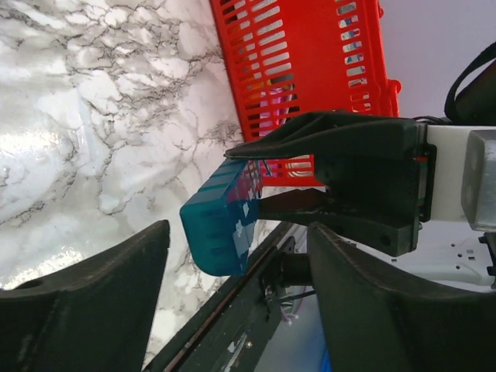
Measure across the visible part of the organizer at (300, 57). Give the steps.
True size ~ 23.5 cm
Edge pixels: (227, 71), (382, 44)
Size in pixels = sqrt((382 - 227)**2 + (71 - 44)**2) = 157 px
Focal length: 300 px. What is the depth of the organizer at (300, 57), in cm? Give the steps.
Depth = focal length * true size / size in pixels = 300 * 23.5 / 157 = 44.9 cm
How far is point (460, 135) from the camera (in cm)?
16.9
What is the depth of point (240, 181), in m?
0.18
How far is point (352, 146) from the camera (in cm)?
18.5
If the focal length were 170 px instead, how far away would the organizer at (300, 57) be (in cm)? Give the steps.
Depth = focal length * true size / size in pixels = 170 * 23.5 / 157 = 25.4 cm
